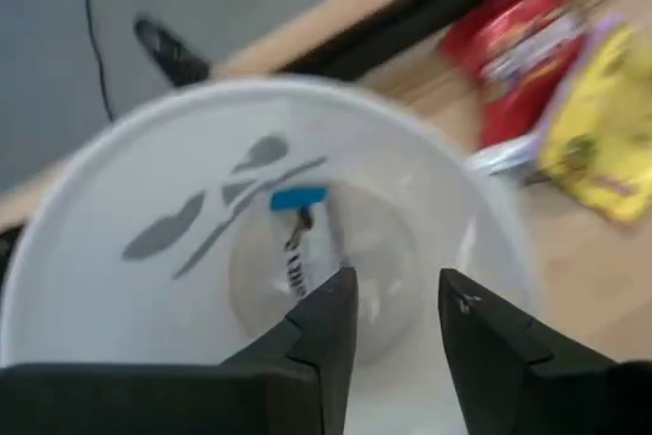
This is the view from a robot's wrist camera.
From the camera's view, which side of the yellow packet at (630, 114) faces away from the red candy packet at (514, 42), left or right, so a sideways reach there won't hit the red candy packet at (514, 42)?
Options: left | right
right

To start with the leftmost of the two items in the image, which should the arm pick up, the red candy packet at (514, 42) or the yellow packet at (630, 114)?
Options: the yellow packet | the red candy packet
the red candy packet

